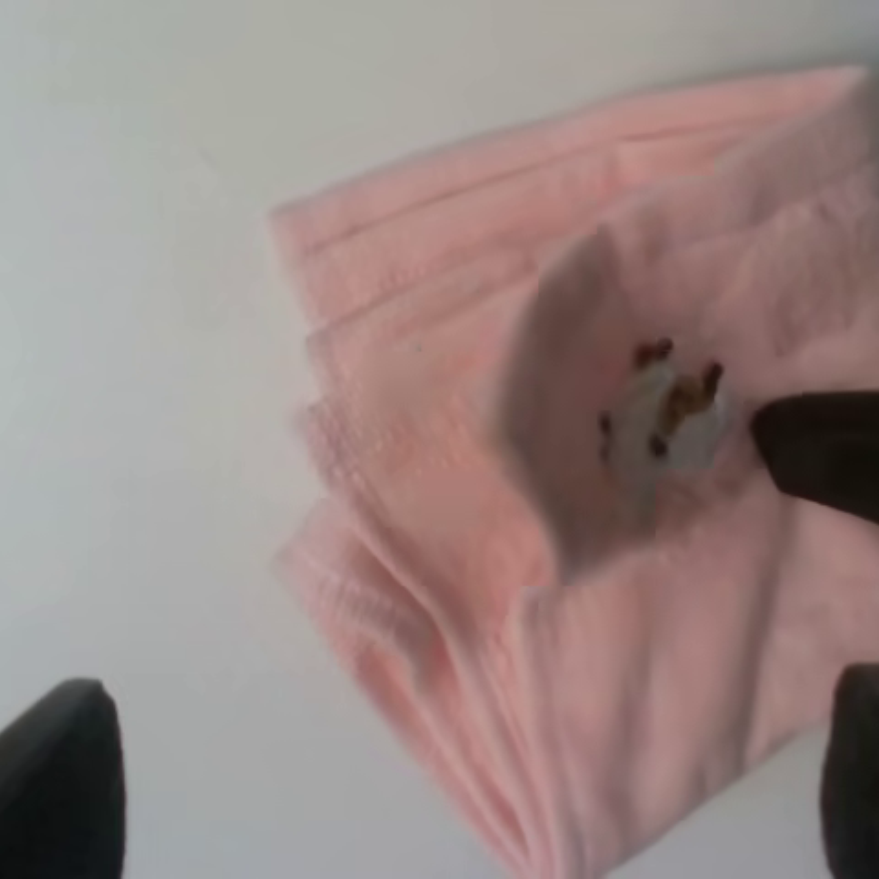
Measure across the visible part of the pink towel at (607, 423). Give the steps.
Actual size ≈ 14.7 cm
Opposite edges: (558, 117), (673, 824)
Size in pixels = √((673 - 558)² + (824 - 117)²) = 716 px
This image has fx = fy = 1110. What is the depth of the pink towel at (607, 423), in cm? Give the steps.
Distance from the camera = focal length · actual size / size in pixels = 1110 · 14.7 / 716 = 22.8 cm
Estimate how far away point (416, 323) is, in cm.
23.1
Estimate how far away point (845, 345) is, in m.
0.209
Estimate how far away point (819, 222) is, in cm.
20.5
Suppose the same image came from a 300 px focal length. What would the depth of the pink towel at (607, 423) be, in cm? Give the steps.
Distance from the camera = focal length · actual size / size in pixels = 300 · 14.7 / 716 = 6.2 cm
